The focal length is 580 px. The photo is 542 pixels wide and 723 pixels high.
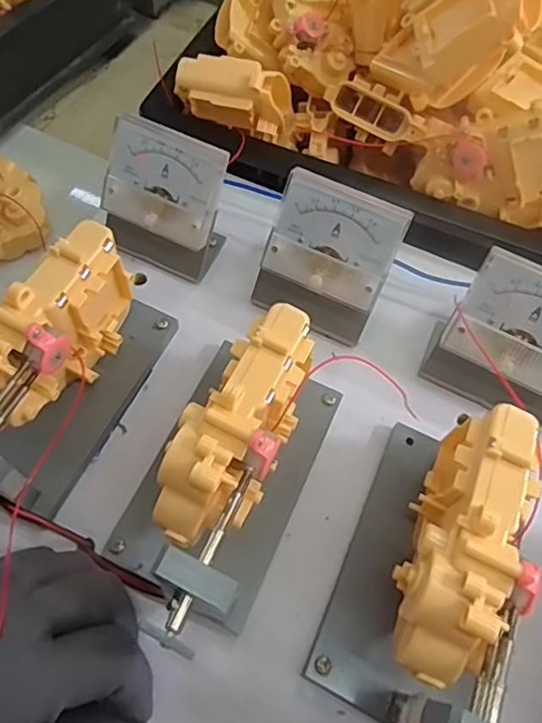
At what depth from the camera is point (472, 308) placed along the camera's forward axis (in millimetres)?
288

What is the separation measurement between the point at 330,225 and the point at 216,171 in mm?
65

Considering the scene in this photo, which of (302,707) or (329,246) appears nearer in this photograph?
(302,707)

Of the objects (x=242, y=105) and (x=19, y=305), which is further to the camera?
(x=242, y=105)

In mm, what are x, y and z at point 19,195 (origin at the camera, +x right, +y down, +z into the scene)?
(-180, -120, 399)

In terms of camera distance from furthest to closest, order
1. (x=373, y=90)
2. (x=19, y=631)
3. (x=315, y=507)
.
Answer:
(x=373, y=90), (x=315, y=507), (x=19, y=631)

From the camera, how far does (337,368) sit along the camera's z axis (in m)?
0.326

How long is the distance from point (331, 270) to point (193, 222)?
0.256ft

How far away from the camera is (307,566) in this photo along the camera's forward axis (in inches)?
11.08

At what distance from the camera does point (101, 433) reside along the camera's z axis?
294mm

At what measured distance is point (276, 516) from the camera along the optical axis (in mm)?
288

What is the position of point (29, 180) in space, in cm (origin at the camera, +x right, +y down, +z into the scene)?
(-18.2, -13.8, 41.9)

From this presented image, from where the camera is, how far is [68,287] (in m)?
0.246

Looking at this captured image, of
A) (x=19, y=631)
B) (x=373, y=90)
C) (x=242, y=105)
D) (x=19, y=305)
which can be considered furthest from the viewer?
(x=373, y=90)

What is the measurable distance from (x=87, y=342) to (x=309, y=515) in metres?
0.135

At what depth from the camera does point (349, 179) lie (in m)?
0.404

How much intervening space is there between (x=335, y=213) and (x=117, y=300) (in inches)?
4.72

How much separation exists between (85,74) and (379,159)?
0.299 metres

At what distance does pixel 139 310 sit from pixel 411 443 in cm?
15.9

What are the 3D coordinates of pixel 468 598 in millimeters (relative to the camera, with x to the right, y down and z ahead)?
(64, 75, 205)

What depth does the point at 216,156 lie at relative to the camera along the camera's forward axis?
0.285m

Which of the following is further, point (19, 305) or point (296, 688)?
point (296, 688)

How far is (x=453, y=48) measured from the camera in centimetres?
31.4
